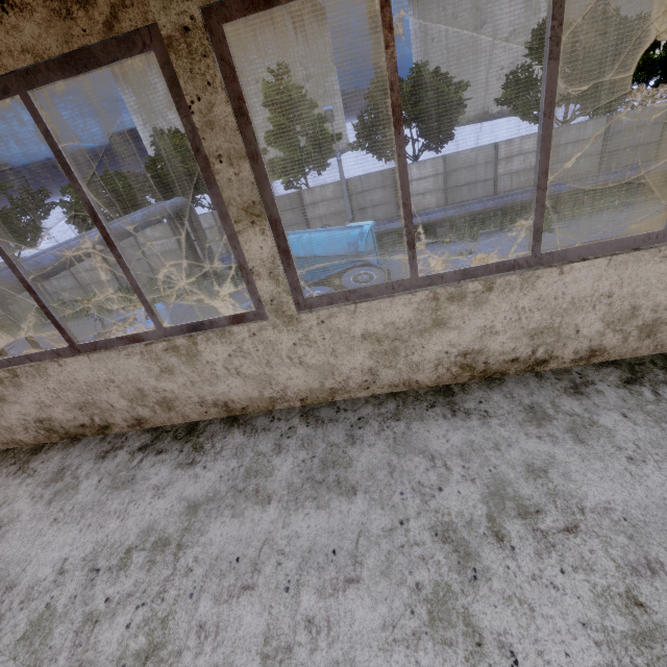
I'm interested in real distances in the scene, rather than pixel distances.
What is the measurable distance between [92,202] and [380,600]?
2547mm

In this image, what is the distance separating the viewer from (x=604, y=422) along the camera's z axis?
1952 millimetres

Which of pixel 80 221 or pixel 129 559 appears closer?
pixel 129 559

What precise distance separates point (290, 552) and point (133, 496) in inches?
49.4

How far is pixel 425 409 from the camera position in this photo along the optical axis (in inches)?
92.3

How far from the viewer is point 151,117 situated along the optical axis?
75.4m

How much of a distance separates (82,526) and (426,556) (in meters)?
2.15

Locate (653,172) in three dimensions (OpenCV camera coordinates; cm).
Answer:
(1605, -806, 1670)

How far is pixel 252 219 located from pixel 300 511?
5.56 feet

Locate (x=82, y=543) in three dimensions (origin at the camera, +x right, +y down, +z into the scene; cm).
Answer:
(-155, 130, 206)

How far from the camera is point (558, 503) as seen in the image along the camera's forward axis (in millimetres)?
1645

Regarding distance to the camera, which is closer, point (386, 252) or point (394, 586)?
point (394, 586)

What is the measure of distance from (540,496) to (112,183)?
34.2m

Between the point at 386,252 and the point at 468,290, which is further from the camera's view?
the point at 386,252

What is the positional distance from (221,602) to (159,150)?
26767 millimetres

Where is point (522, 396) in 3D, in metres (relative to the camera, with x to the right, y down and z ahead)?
(1.27, 0.42, 2.24)

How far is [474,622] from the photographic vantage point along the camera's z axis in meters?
1.35

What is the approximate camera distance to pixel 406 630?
137 centimetres

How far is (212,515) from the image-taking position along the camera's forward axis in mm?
2020

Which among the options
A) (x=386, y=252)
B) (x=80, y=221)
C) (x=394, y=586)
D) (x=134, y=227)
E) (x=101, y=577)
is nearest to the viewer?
(x=394, y=586)

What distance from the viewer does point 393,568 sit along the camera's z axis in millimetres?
1570

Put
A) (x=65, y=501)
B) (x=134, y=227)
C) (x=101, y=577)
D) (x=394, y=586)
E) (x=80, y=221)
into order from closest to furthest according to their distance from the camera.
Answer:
(x=394, y=586), (x=101, y=577), (x=65, y=501), (x=134, y=227), (x=80, y=221)

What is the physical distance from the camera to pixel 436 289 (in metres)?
2.09
